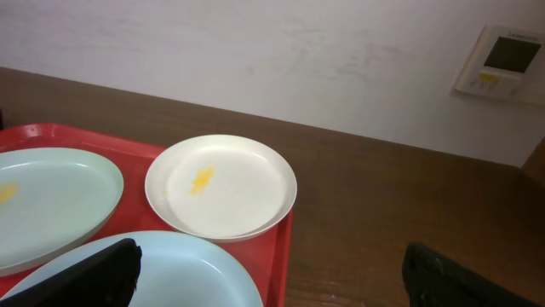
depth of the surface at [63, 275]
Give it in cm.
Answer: Approx. 6.6 centimetres
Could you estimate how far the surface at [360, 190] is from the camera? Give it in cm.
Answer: Approx. 43.6 centimetres
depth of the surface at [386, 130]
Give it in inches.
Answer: Approx. 24.3 inches
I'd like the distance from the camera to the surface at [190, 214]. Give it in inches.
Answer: Approx. 12.6 inches
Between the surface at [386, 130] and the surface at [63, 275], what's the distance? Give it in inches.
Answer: Approx. 25.1 inches
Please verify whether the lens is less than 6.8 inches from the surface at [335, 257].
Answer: No
